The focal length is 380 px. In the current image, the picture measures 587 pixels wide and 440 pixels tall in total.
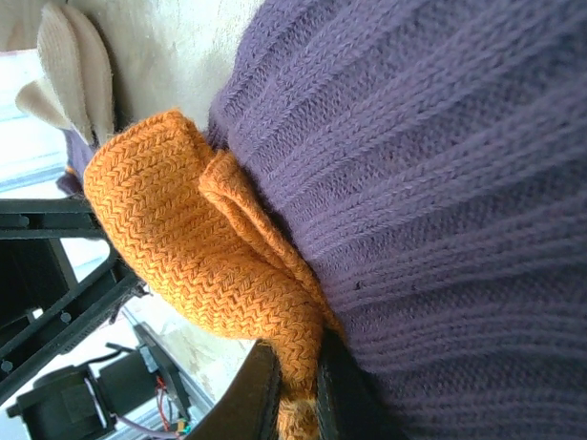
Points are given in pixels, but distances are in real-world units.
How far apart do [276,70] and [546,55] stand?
0.127ft

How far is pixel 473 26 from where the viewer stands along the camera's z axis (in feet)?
0.139

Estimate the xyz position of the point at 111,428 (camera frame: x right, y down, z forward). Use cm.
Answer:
(-20.5, 23.4, 42.3)

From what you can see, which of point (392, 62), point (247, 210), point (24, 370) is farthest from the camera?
point (24, 370)

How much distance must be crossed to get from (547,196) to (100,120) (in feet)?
0.612

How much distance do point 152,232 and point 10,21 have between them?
25.0 centimetres

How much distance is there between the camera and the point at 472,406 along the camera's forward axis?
0.193 feet

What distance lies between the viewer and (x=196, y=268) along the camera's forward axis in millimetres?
79

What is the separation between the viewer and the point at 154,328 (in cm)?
42.4

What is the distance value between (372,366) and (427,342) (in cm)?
1.3

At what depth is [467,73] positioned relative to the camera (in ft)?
0.146

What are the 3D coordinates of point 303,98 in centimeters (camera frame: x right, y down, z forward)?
(0.2, -2.0, 6.1)

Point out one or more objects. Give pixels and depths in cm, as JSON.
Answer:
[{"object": "socks", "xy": [450, 170], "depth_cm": 5.0}, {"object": "orange cuff", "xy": [202, 246], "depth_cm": 8.2}, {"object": "peach cuff", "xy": [73, 60], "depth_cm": 16.7}]

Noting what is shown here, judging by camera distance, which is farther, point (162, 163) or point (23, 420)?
point (23, 420)

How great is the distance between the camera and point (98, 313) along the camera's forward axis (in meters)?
0.107

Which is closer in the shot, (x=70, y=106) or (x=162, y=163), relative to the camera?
(x=162, y=163)

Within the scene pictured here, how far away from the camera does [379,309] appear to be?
6.8cm

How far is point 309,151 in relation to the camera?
0.212 feet
